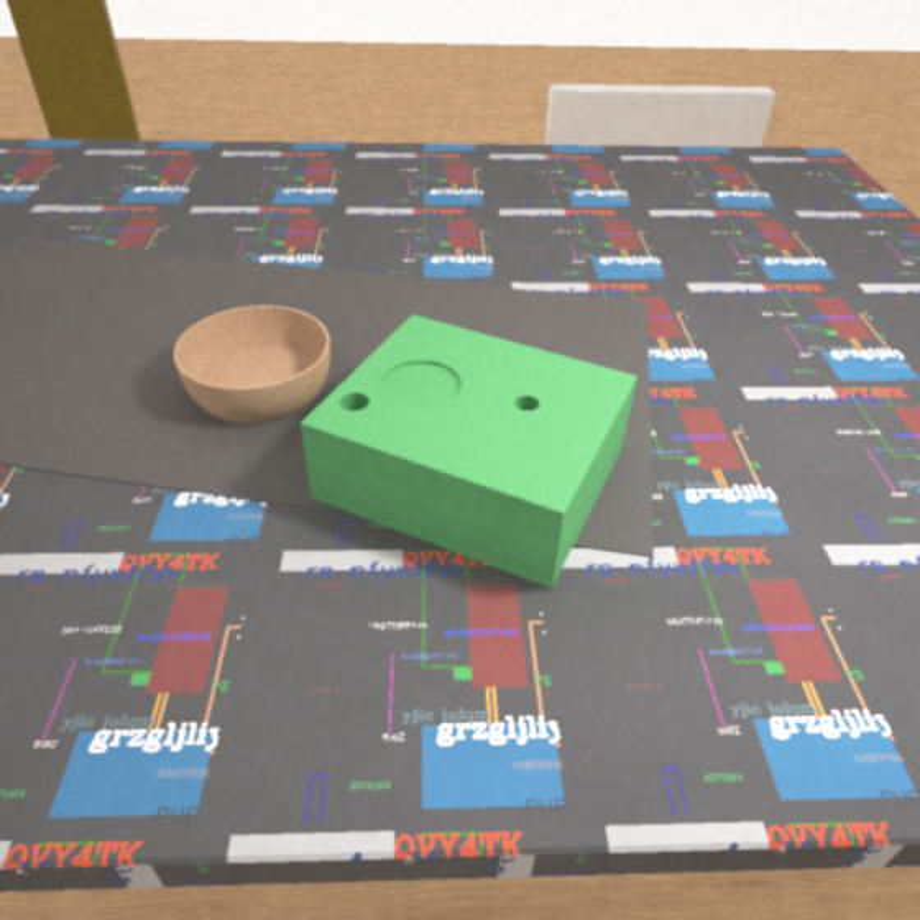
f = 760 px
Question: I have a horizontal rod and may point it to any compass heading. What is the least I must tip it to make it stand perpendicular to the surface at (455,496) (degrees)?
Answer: Roughly 0°.

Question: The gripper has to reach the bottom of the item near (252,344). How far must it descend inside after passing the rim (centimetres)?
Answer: Roughly 3.1 centimeters.

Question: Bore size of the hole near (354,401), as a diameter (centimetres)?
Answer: Roughly 1.8 centimeters.

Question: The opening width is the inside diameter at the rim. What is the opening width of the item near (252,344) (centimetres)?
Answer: Roughly 10.3 centimeters.

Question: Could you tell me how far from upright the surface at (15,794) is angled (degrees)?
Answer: Roughly 90°.

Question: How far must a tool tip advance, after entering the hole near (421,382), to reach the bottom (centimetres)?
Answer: Roughly 0.3 centimeters.

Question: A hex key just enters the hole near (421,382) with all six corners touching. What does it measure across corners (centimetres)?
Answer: Roughly 4.9 centimeters.

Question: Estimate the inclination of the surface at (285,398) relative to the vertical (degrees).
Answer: Roughly 8°.

